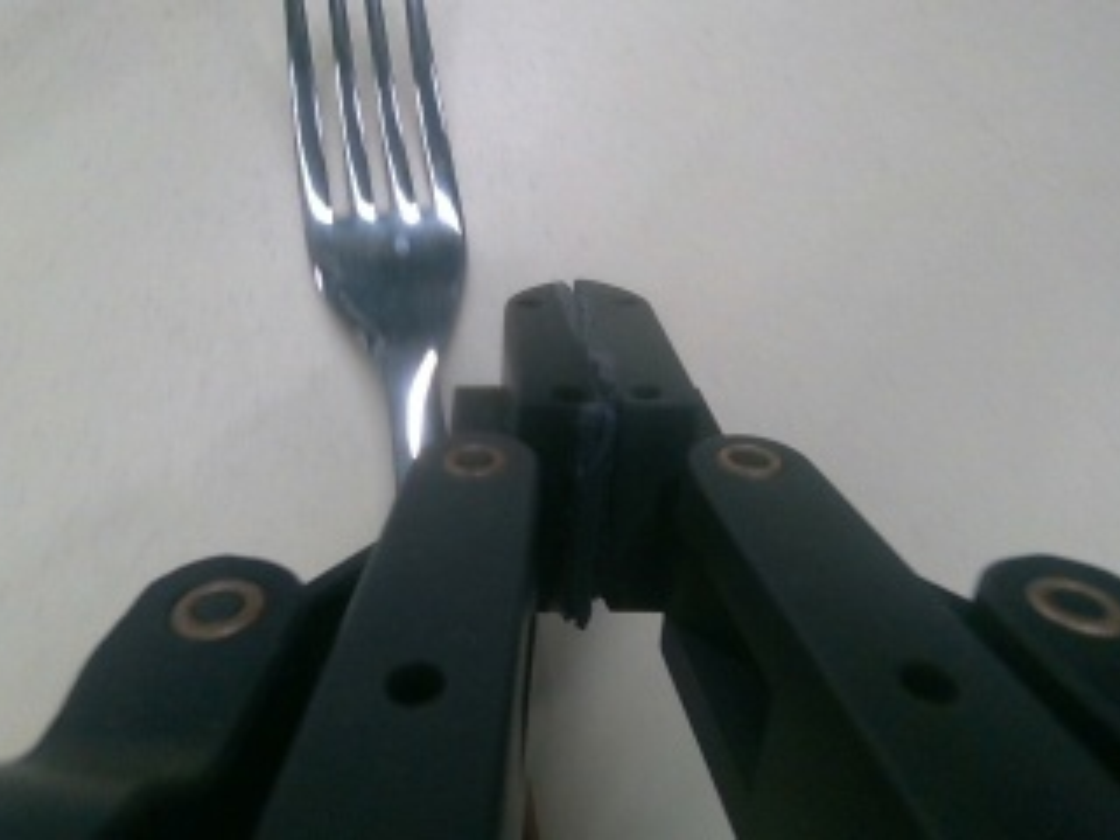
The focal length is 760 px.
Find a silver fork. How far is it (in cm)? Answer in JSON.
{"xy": [386, 253], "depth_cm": 11.8}
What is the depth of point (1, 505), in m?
0.10
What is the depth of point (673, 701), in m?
0.11
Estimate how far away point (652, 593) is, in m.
0.09
